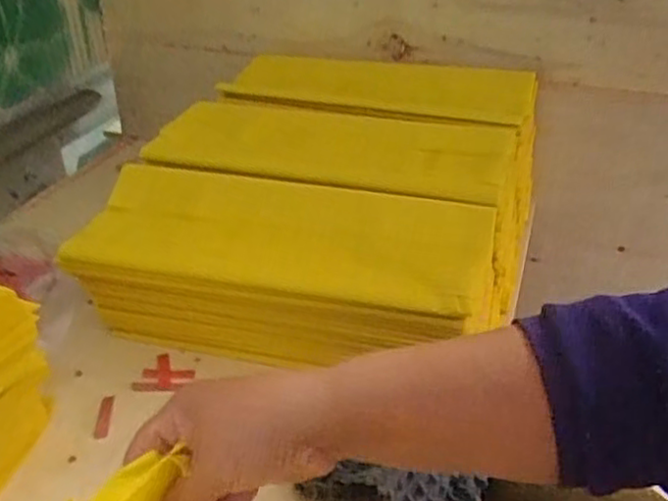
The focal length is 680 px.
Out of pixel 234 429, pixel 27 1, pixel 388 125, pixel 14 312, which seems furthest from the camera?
pixel 27 1

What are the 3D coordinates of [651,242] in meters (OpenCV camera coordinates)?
(0.433, -0.011, 0.904)

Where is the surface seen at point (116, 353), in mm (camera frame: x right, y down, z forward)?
(-206, 98, 662)

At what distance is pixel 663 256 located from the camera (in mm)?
906

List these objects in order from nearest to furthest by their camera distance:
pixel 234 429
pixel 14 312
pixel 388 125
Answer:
pixel 234 429 → pixel 14 312 → pixel 388 125

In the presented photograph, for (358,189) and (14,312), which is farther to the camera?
(358,189)

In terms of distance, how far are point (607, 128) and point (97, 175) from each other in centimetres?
72.9

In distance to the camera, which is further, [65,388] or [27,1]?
[27,1]

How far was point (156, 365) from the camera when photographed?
2.139 feet

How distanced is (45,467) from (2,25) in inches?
22.35

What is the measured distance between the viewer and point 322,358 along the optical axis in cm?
62.3

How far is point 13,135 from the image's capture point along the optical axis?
95.9cm

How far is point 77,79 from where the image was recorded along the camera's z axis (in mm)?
1038

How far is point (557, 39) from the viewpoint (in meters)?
0.831

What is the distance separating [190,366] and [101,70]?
620 millimetres

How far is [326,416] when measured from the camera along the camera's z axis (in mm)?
339

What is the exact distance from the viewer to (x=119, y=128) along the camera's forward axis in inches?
43.71

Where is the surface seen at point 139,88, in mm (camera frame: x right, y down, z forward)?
(-292, -244, 1046)

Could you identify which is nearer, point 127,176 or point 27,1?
point 127,176

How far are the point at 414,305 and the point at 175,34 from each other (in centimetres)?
61.9

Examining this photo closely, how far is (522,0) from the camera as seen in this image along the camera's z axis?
85.3 centimetres

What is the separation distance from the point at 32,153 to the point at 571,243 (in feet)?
2.566

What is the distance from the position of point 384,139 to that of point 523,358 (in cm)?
44.5
